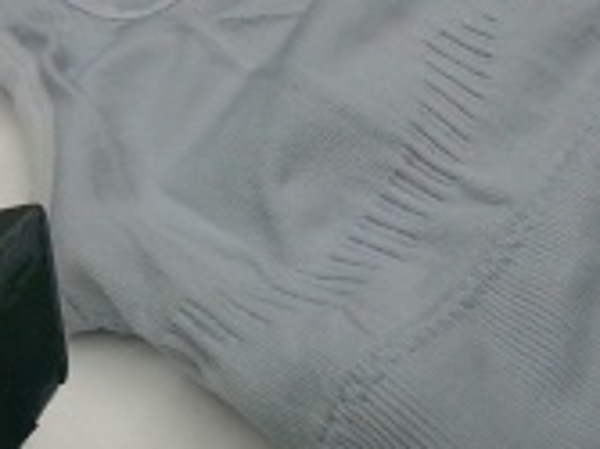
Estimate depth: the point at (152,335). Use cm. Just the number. 17.3
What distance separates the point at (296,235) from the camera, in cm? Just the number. 18.3
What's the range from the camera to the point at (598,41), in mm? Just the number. 197
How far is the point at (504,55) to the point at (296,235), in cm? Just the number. 7.2
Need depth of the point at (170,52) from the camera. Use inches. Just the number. 9.8
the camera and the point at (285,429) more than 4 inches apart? yes
